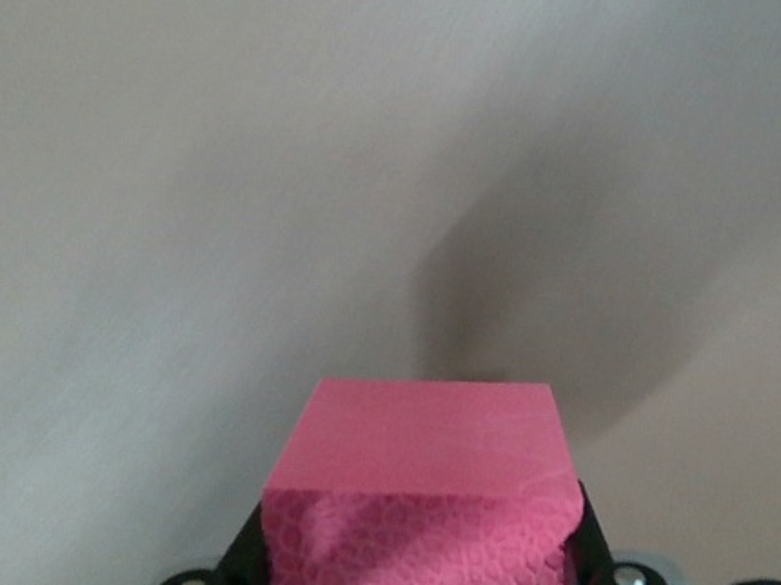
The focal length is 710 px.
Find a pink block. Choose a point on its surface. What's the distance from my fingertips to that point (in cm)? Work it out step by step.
Where the fingertips would meet: pixel (426, 507), depth: about 16.4 cm
Pink block: pixel (422, 502), depth: about 13.1 cm
Ahead = object depth - fingertip depth = 13.1 - 16.4 = -3.3 cm
Right of the fingertips: about 0.1 cm
Down from the fingertips: about -1.3 cm
Distance = sqrt(ahead^2 + right^2 + down^2) = sqrt((-3.3)^2 + 0.1^2 + (-1.3)^2) = 3.5 cm
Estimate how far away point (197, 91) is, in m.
0.208
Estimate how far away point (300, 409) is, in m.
0.232
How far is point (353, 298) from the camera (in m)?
0.224
